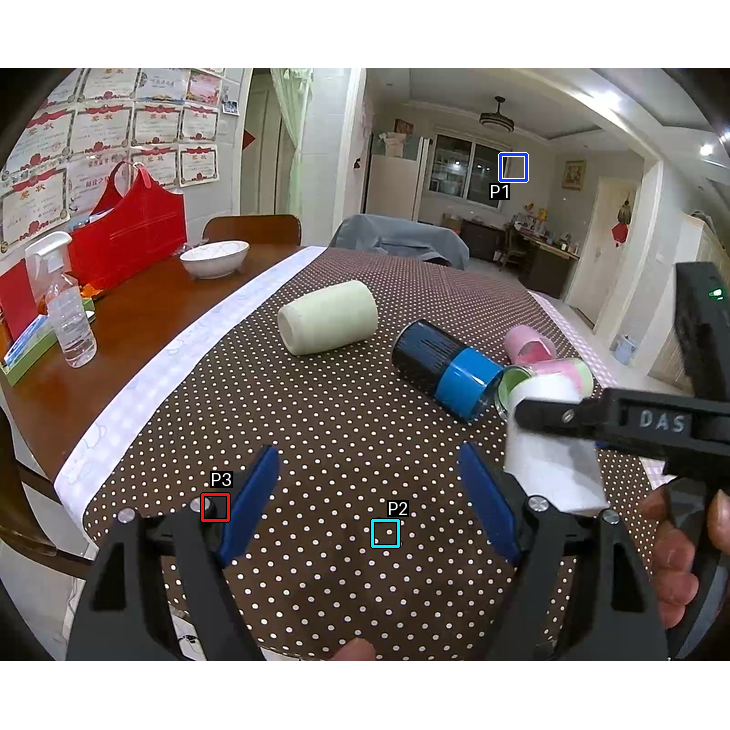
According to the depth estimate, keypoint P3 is 6.8 centimetres from the camera.
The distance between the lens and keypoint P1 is 333.4 centimetres.
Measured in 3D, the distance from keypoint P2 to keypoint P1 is 543.1 centimetres.
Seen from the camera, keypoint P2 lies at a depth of 17.4 centimetres.
